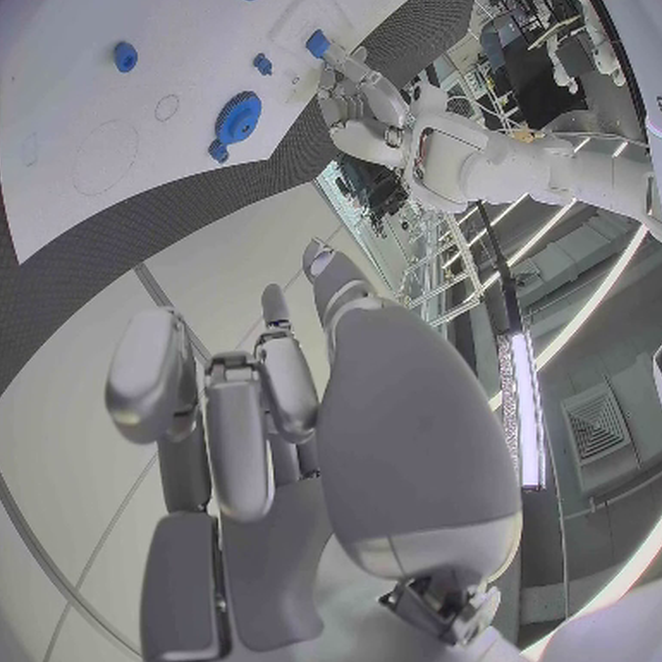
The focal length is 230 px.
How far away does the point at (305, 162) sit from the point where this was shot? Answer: Somewhere near 56.9 centimeters.
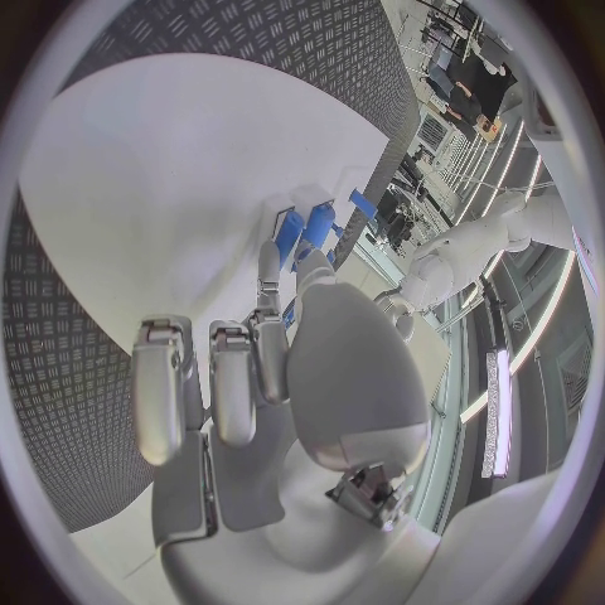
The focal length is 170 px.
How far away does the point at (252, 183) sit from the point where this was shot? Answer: Somewhere near 8.9 centimeters.
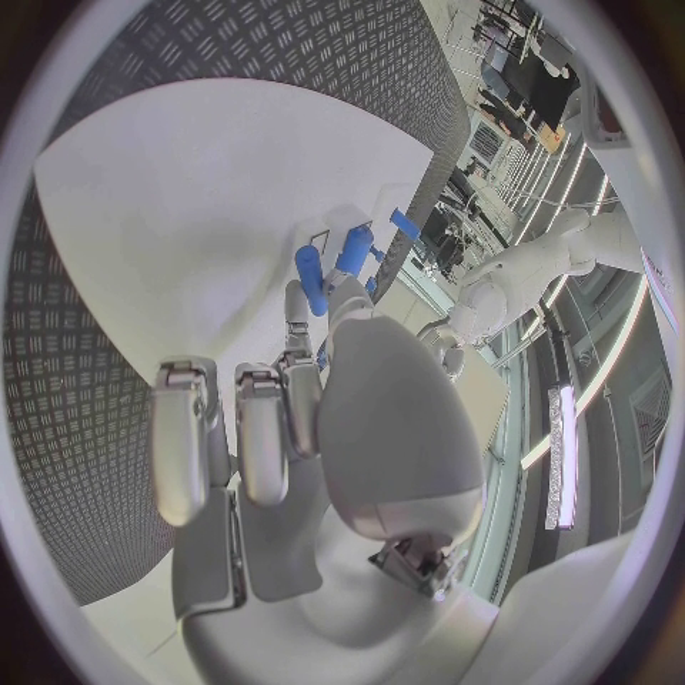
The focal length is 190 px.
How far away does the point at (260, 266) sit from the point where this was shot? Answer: Somewhere near 10.9 centimeters.
